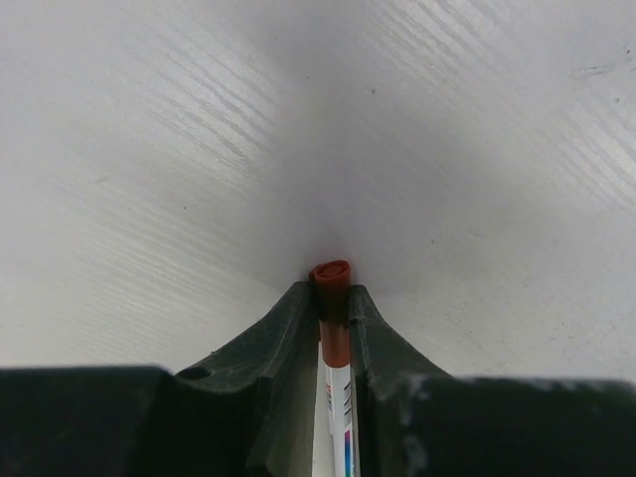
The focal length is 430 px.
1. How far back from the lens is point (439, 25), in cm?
I'd estimate 10.7 cm.
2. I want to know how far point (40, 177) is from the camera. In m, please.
Maybe 0.134 m.
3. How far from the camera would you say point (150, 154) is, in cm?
Looks like 12.9 cm.
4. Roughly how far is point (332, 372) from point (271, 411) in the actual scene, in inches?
Around 4.0 in, point to point.
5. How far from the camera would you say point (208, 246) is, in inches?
That's 5.7 in.
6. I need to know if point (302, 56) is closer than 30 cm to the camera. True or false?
True
